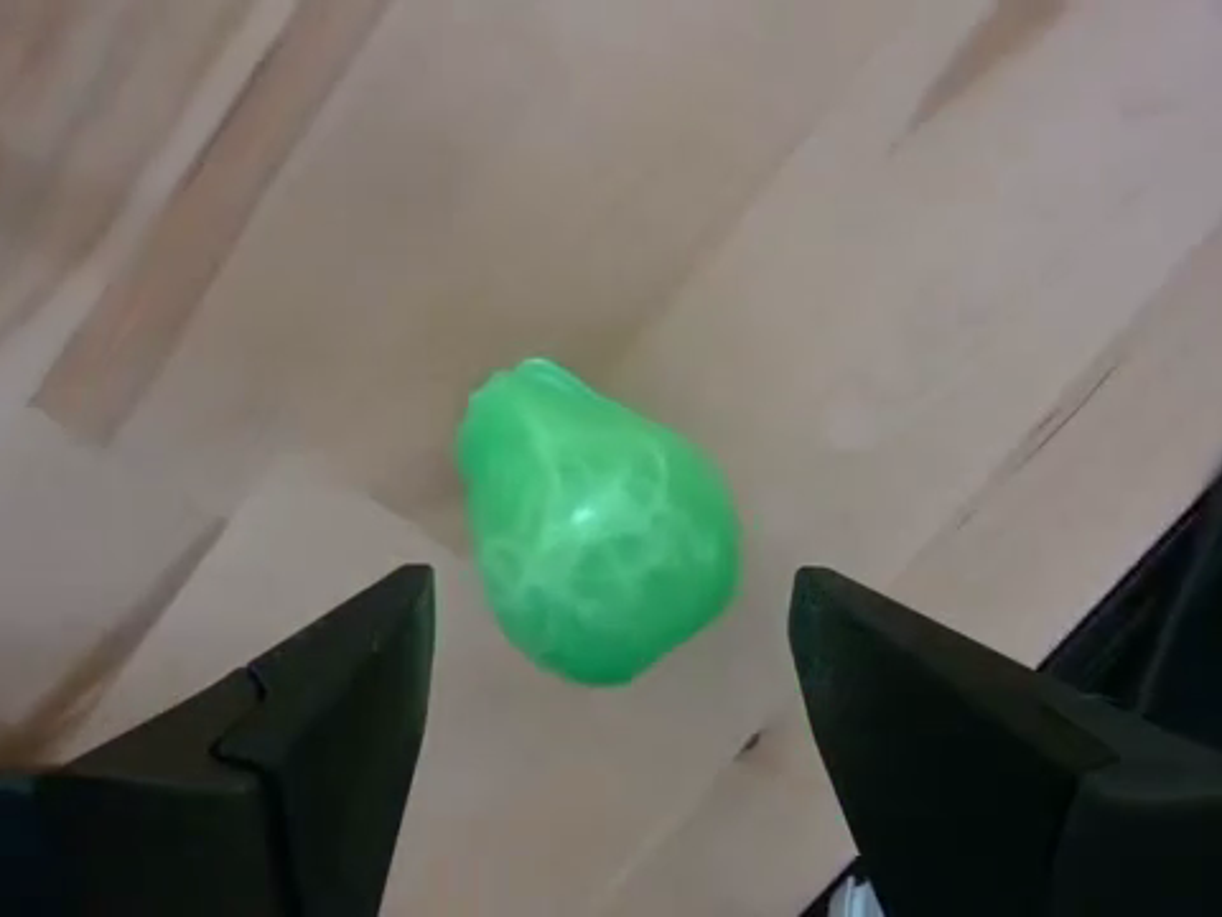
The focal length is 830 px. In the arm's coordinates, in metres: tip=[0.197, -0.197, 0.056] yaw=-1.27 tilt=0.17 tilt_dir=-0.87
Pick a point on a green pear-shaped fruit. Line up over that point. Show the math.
Green pear-shaped fruit: at (591, 520)
Where the gripper would land: (606, 560)
Gap right in the picture ≈ -0.001 m
Gap up in the picture ≈ 0.006 m
Picture right, in the arm's axes = (cos(yaw), sin(yaw)) = (cos(-1.27), sin(-1.27)) = (0.296, -0.955)
Picture up, in the arm's axes = (-sin(yaw), cos(yaw)) = (0.955, 0.296)
Move = gap right × picture right + gap up × picture up = -0.001 × (0.296, -0.955) + 0.006 × (0.955, 0.296) = (0.005, 0.003) m
New position = tip + move = (0.197, -0.197) + (0.005, 0.003) = (0.202, -0.194) m
Length of the move = √(0.005² + 0.003²) = 0.006 m
Lined up before moving (within 0.02 m)? 0.006 < 0.02, so yes
